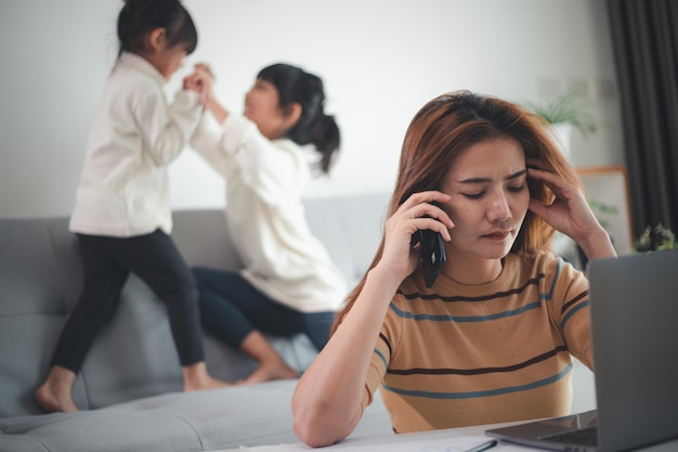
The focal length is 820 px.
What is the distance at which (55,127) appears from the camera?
264 centimetres

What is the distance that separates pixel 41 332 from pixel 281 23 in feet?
5.12

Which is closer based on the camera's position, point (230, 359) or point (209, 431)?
point (209, 431)

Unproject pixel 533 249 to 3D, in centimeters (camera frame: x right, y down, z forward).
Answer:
(32, 4, 135)

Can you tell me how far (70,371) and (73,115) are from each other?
0.89 metres

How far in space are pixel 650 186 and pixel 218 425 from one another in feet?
10.1

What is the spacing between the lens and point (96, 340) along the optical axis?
233 cm

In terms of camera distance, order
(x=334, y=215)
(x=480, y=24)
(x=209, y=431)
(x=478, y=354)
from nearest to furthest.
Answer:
(x=478, y=354) < (x=209, y=431) < (x=334, y=215) < (x=480, y=24)

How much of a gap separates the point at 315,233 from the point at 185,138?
60 cm

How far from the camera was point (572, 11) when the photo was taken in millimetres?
4258

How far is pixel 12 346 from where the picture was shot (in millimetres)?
2188

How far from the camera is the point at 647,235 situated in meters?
3.82

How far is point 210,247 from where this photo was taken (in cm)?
268

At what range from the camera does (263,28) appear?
3.16 meters

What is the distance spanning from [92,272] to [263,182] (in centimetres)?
63

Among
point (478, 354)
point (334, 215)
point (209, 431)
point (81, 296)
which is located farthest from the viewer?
point (334, 215)

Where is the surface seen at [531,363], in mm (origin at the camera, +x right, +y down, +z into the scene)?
(287, 205, 1229)

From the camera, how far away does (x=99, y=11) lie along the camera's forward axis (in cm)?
271

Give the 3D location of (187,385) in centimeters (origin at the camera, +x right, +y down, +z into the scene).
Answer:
(-43, 46, 236)

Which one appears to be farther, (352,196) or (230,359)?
(352,196)

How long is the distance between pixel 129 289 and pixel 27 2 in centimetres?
99

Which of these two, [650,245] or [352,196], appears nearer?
[352,196]

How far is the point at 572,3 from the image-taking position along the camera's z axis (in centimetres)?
426
